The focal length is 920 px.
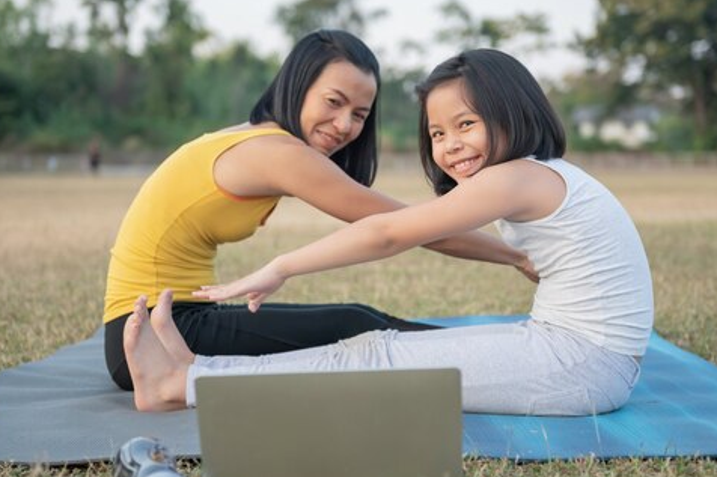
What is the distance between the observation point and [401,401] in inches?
79.2

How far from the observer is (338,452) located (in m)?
2.06

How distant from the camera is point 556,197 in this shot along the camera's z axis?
9.36 feet

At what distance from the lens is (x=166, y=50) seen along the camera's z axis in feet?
175

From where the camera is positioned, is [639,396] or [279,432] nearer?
[279,432]

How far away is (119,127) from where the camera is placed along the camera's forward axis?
160ft

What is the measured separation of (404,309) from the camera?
5.64 m

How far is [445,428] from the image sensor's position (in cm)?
203

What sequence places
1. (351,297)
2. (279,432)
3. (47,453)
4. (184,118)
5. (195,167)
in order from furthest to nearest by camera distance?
(184,118) → (351,297) → (195,167) → (47,453) → (279,432)

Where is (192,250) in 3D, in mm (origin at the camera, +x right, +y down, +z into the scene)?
(-584, 42, 3237)

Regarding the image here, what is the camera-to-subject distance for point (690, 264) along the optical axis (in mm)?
7494

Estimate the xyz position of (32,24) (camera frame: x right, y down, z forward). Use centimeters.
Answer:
(-2076, -1362, 5860)

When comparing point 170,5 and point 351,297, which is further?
point 170,5

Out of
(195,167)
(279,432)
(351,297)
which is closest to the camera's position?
(279,432)

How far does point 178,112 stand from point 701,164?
28270 millimetres

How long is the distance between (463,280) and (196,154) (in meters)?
4.05

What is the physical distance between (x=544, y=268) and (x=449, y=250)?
55 centimetres

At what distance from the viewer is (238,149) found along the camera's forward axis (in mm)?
3024

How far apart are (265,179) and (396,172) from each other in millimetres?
35877

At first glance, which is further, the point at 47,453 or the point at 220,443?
the point at 47,453

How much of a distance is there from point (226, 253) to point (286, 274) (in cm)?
641

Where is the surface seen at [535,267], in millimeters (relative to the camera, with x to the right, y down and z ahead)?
(587, 95, 3059)

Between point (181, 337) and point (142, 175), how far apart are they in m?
35.3
